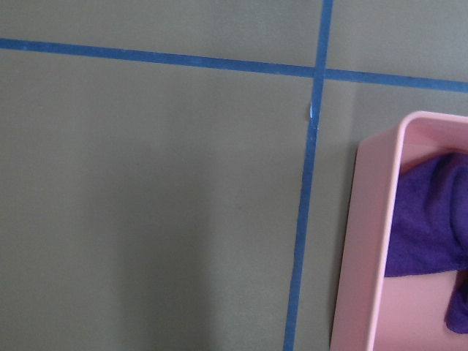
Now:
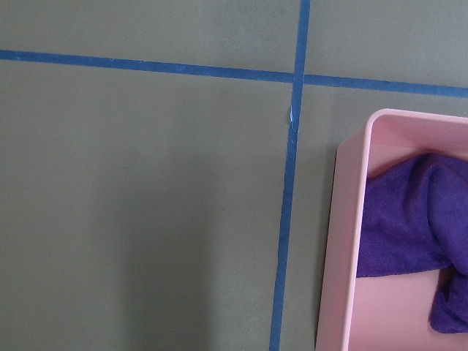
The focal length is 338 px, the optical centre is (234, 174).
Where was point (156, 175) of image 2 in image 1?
[171, 172]
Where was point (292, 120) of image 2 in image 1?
[311, 116]
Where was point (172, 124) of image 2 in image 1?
[187, 119]
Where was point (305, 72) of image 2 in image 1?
[326, 67]
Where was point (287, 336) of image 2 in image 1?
[302, 334]
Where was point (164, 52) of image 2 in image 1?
[179, 43]
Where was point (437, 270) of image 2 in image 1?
[455, 271]
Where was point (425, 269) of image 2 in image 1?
[444, 270]
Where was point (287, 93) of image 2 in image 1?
[307, 88]
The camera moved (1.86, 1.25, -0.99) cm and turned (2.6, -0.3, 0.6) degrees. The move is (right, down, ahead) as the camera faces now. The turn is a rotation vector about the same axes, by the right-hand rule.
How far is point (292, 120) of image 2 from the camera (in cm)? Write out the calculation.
In image 1: (311, 116)
Lens distortion: small
With the camera's turn undone = (311, 116) rotated by (-2.6, 0.3, -0.6) degrees = (312, 131)
Disparity in x = 312 - 292 = 20 px
Pixels from centre = 312 - 234 = 78 px
Depth = (focal length · move right - pixels from centre · move ahead) / disparity = (338 · 1.86 - 78 · (-0.99)) / 20 = (628.68 - (-77.22)) / 20 = 705.9 / 20 = 35.3 cm
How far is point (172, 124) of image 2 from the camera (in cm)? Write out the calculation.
In image 1: (187, 119)
Lens distortion: small
With the camera's turn undone = (187, 119) rotated by (-2.6, 0.3, -0.6) degrees = (189, 135)
Disparity in x = 189 - 172 = 17 px
Pixels from centre = 189 - 234 = -45 px
Depth = (focal length · move right - pixels from centre · move ahead) / disparity = (338 · 1.86 - (-45) · (-0.99)) / 17 = (628.68 - 44.55) / 17 = 584.13 / 17 = 34.4 cm
